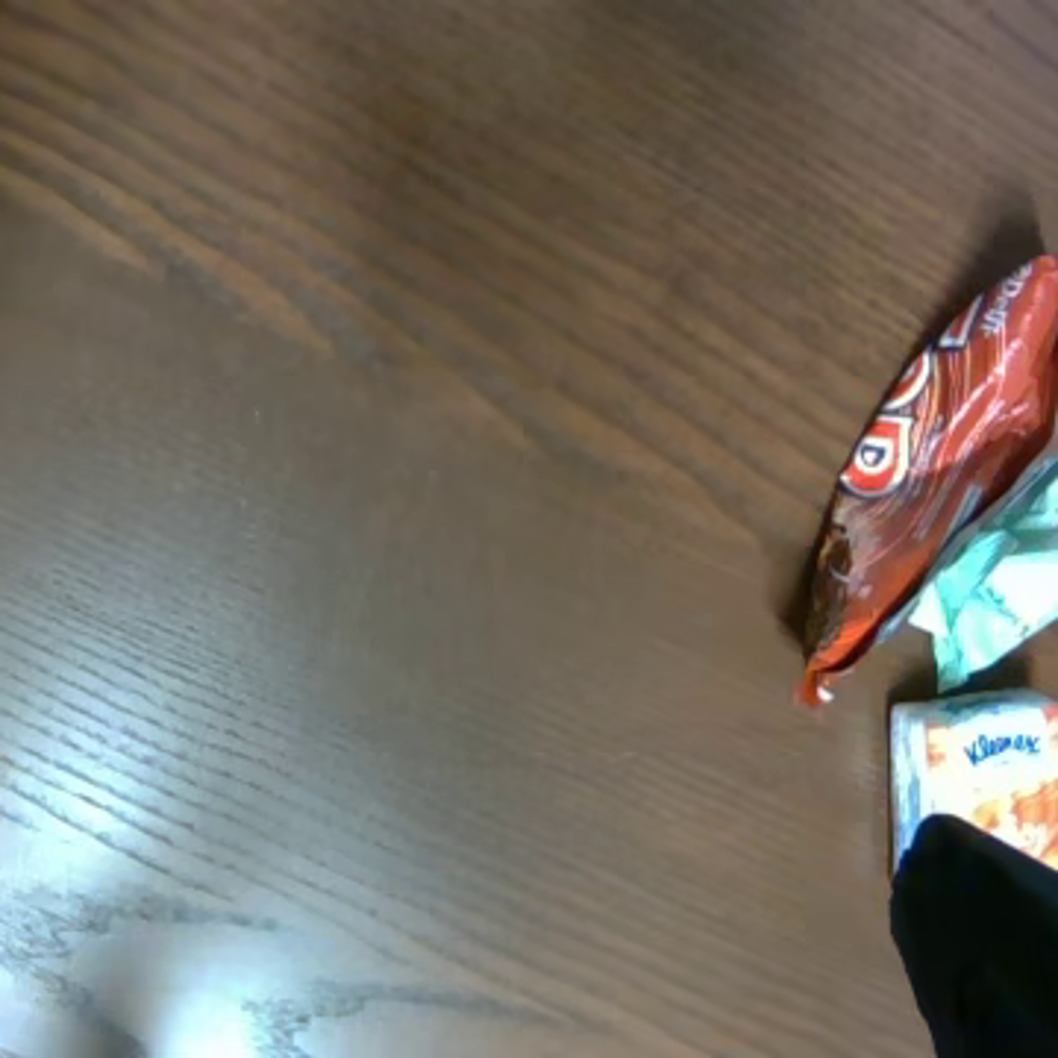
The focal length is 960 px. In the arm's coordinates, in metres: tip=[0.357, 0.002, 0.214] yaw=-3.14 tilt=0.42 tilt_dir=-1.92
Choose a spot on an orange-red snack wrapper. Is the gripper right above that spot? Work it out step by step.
Orange-red snack wrapper: at (974, 421)
Spot straight below the gripper: (330, 589)
Offset right in the picture ≈ 0.207 m
Offset up in the picture ≈ 0.058 m
Picture right, in the arm's axes = (cos(yaw), sin(yaw)) = (cos(-3.14), sin(-3.14)) = (-1.000, -0.002)
Picture up, in the arm's axes = (-sin(yaw), cos(yaw)) = (0.002, -1.000)
Move = offset right · picture right + offset up · picture up = 0.207 · (-1.000, -0.002) + 0.058 · (0.002, -1.000) = (-0.207, -0.058) m
Target = tip + move = (0.357, 0.002) + (-0.207, -0.058) = (0.150, -0.056) m
Length of the move = √((-0.207)² + (-0.058)²) = 0.215 m
Lined up (within 0.02 m)? 0.215 ≥ 0.02, so no
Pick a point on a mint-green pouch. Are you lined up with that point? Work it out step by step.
Mint-green pouch: at (1027, 562)
Spot straight below the gripper: (330, 589)
Offset right in the picture ≈ 0.217 m
Offset up in the picture ≈ 0.013 m
Picture right, in the arm's axes = (cos(yaw), sin(yaw)) = (cos(-3.14), sin(-3.14)) = (-1.000, -0.002)
Picture up, in the arm's axes = (-sin(yaw), cos(yaw)) = (0.002, -1.000)
Move = offset right · picture right + offset up · picture up = 0.217 · (-1.000, -0.002) + 0.013 · (0.002, -1.000) = (-0.217, -0.013) m
Target = tip + move = (0.357, 0.002) + (-0.217, -0.013) = (0.140, -0.011) m
Length of the move = √((-0.217)² + (-0.013)²) = 0.217 m
Lined up (within 0.02 m)? 0.217 ≥ 0.02, so no
